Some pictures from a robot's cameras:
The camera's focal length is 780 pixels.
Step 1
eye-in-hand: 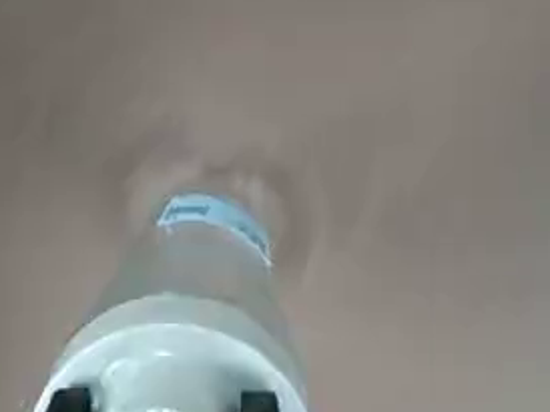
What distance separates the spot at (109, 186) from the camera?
0.387 m from the camera.
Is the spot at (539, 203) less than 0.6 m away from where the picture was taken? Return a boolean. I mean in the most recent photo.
true
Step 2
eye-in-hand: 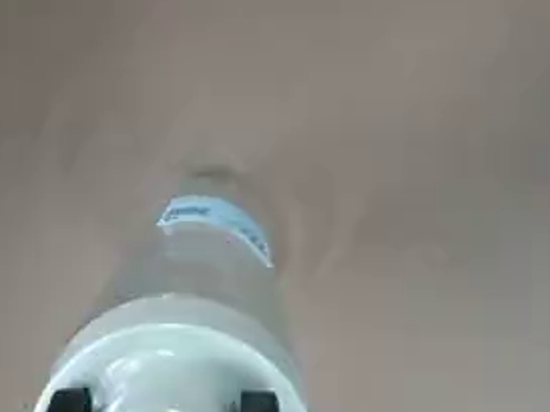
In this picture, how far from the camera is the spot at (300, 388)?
About 0.160 m.
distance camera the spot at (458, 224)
Depth: 0.386 m.
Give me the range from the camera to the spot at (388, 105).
0.374 m, roughly.
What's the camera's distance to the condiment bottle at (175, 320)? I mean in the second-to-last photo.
Maybe 0.157 m.
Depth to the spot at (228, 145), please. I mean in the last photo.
That's 0.369 m.
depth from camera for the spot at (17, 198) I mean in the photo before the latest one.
Roughly 0.385 m.
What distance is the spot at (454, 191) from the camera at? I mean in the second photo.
It's 0.384 m away.
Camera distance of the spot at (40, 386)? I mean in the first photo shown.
The camera is 0.397 m from the spot at (40, 386).
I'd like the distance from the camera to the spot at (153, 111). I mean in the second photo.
That's 0.363 m.
